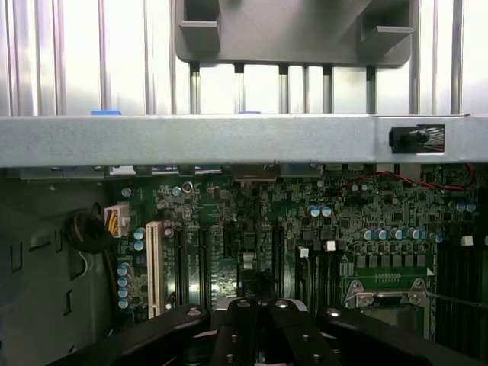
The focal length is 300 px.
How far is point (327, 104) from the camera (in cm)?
27.1
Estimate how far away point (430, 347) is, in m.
0.079
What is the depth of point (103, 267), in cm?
24.3
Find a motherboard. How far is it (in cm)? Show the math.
Location: (349, 235)
Endpoints: (117, 249), (437, 251)
Span in the image = √((437 - 117)² + (251 - 249)²) = 320 px
Real span ≈ 27.4 cm
Depth = focal length · real span / span in the image = 300 · 27.4 / 320 = 25.7 cm
